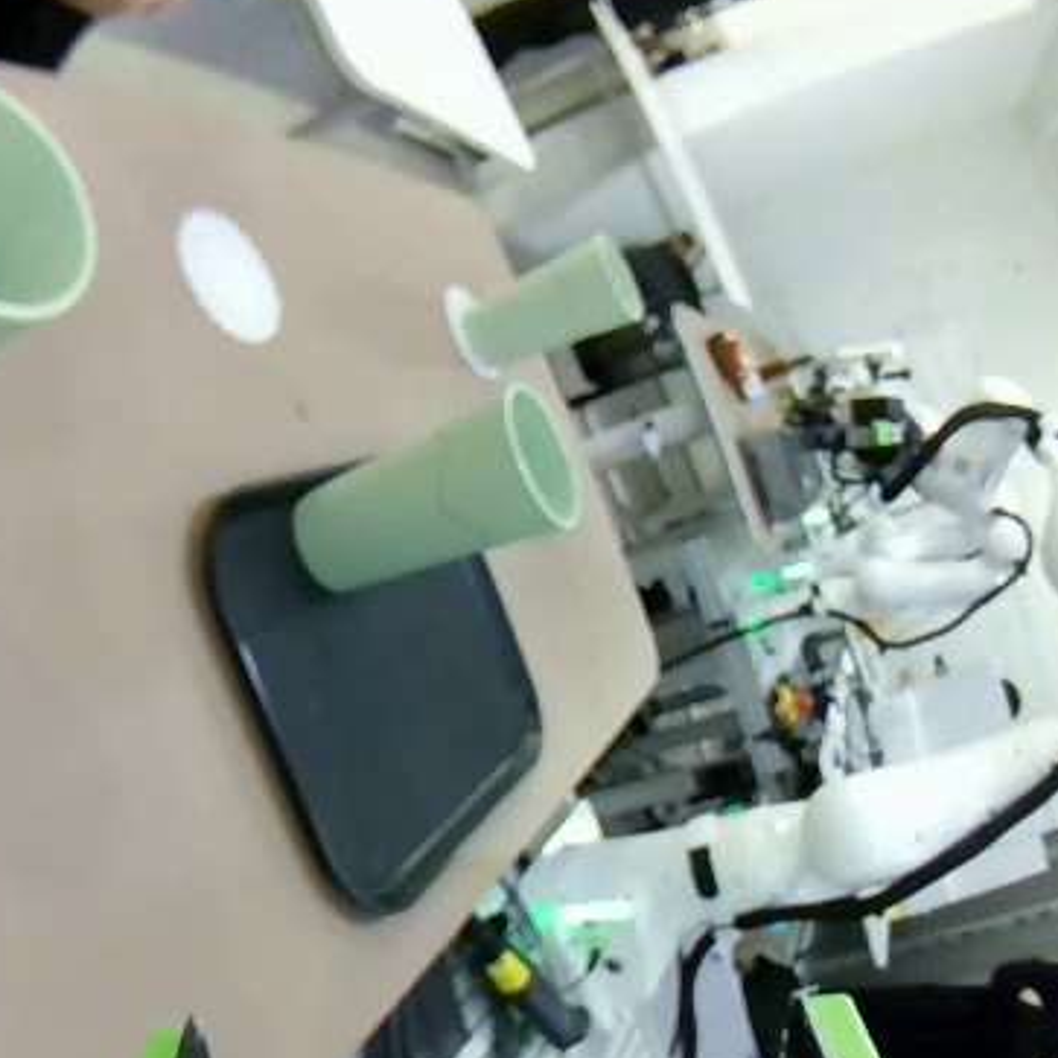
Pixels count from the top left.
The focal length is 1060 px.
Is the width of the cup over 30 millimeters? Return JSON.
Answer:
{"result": true}
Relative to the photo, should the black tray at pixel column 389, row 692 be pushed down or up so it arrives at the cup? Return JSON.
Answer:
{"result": "up"}
